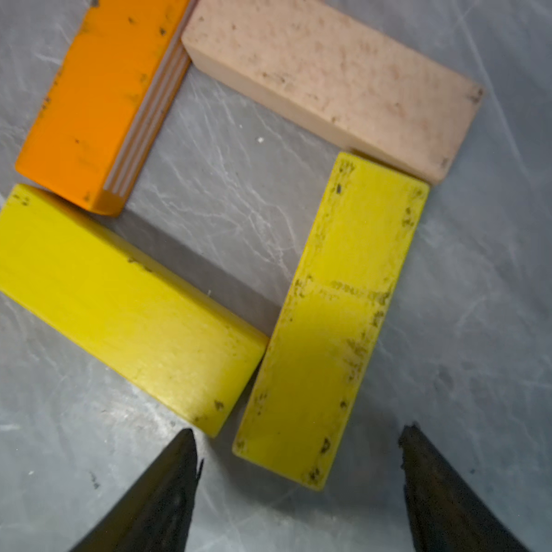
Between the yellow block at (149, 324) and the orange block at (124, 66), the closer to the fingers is the yellow block.
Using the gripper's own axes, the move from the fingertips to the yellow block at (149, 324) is 4.6cm left, 3.3cm up and 1.2cm forward.
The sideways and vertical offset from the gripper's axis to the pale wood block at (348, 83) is 1.3cm right and 9.3cm up.
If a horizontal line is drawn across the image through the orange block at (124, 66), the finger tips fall below it.
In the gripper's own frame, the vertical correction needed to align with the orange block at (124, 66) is 9.7cm up.
